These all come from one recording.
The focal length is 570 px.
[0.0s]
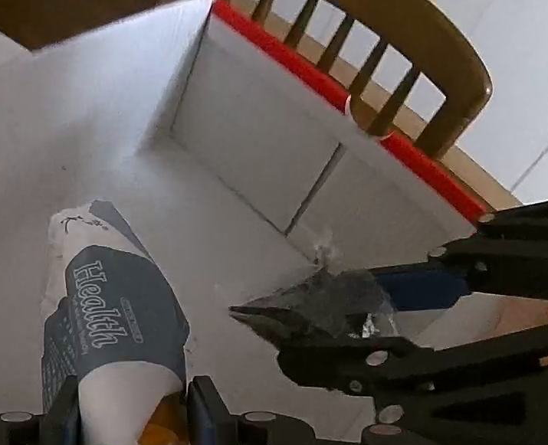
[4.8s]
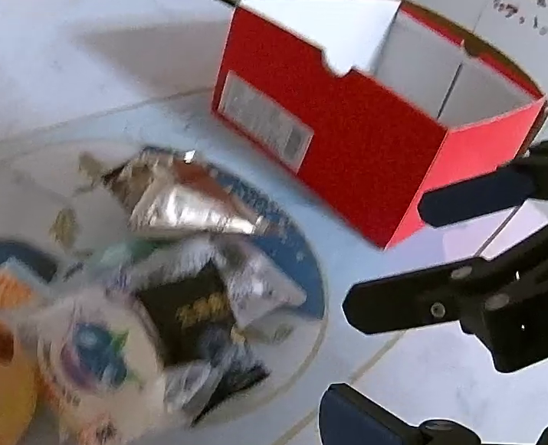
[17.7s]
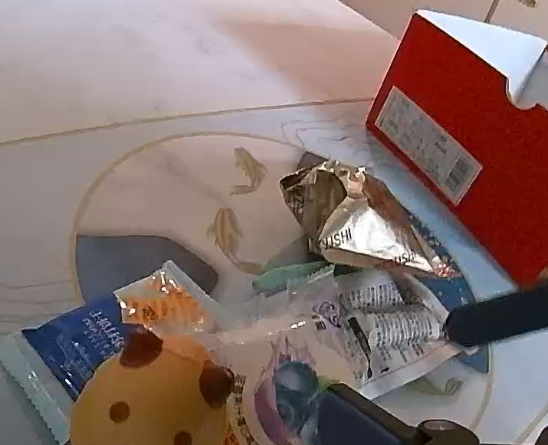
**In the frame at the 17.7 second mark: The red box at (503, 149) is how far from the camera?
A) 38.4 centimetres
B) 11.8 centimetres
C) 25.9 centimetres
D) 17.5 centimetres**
A

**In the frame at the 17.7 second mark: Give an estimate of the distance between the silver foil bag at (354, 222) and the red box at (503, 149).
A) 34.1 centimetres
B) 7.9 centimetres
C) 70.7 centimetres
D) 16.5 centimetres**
D

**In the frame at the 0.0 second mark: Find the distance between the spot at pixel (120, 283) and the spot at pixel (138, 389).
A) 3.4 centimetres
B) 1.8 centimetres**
A

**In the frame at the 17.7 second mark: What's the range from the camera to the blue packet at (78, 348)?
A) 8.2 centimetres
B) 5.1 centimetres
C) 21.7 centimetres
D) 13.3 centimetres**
C

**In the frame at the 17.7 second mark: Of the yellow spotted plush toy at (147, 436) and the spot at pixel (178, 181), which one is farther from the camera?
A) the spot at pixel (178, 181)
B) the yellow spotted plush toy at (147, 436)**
A

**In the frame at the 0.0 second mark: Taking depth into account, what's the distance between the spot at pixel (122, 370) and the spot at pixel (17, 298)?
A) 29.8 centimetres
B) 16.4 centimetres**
B

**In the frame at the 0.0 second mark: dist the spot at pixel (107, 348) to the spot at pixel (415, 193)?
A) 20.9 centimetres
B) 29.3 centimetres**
A

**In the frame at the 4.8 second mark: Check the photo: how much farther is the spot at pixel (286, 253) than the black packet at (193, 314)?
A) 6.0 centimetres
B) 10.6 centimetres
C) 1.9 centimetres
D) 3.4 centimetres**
B

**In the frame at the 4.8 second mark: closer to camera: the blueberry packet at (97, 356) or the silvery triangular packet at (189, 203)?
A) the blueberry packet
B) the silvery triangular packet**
A

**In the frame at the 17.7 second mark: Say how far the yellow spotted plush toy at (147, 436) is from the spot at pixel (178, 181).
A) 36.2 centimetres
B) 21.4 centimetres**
B

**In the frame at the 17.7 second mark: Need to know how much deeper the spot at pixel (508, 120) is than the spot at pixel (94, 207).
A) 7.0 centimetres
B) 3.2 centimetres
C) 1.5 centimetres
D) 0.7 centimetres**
A

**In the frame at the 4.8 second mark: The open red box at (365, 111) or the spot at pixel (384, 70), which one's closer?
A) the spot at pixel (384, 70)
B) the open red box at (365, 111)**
B

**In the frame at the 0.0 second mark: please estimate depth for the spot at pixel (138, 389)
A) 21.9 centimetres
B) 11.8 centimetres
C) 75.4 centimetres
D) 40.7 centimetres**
B

